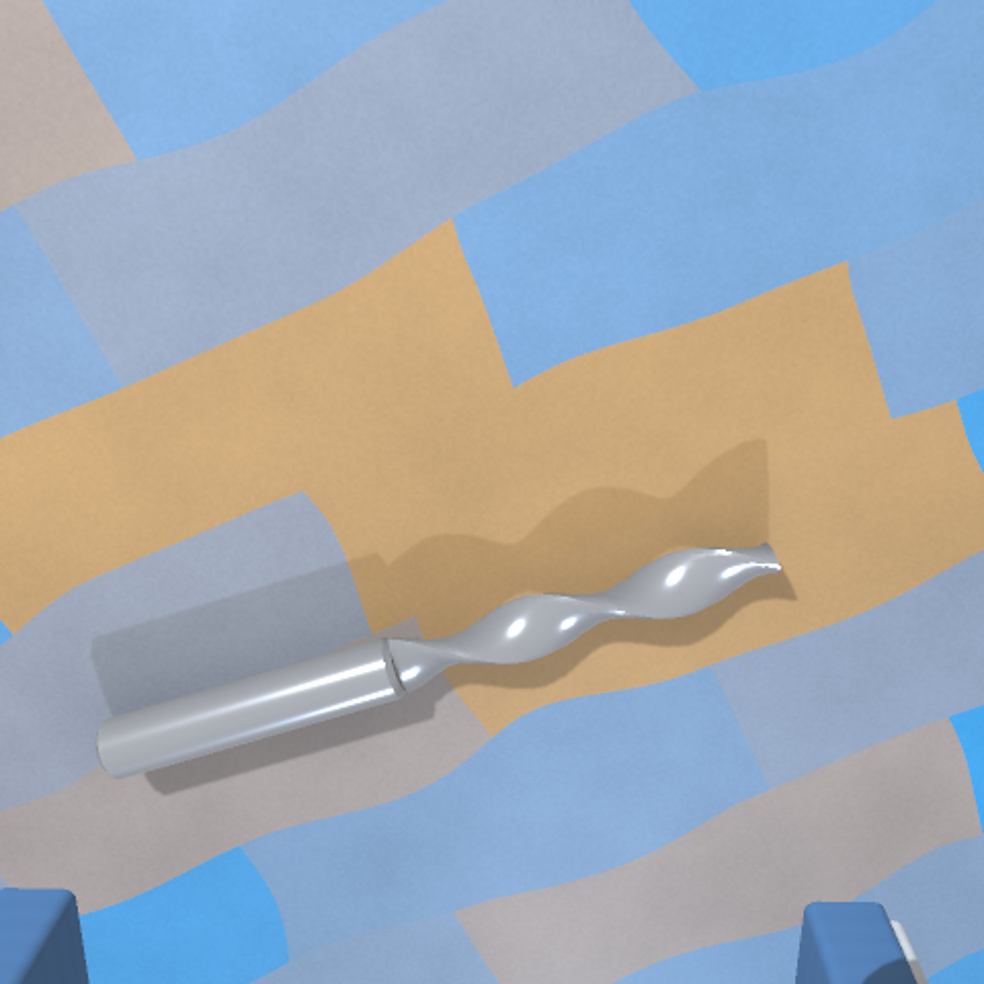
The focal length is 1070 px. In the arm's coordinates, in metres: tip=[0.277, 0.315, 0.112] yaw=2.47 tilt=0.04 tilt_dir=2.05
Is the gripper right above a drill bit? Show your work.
Drill bit: pixel (413, 661)
Spot straight below the gripper: (463, 586)
Gap right in the picture ~ -0.008 m
Gap up in the picture ~ -0.010 m
Picture right, in the arm's axes = (cos(yaw), sin(yaw)) = (cos(2.47), sin(2.47)) = (-0.783, 0.622)
Picture up, in the arm's axes = (-sin(yaw), cos(yaw)) = (-0.622, -0.783)
Move = gap right * picture right + gap up * picture up = -0.008 * (-0.783, 0.622) + (-0.010) * (-0.622, -0.783) = (0.012, 0.003) m
Target = tip + move = (0.277, 0.315) + (0.012, 0.003) = (0.289, 0.318) m
Distance to move = sqrt(0.012**2 + 0.003**2) = 0.012 m
Lined up (within 0.02 m)? 0.012 < 0.02, so yes
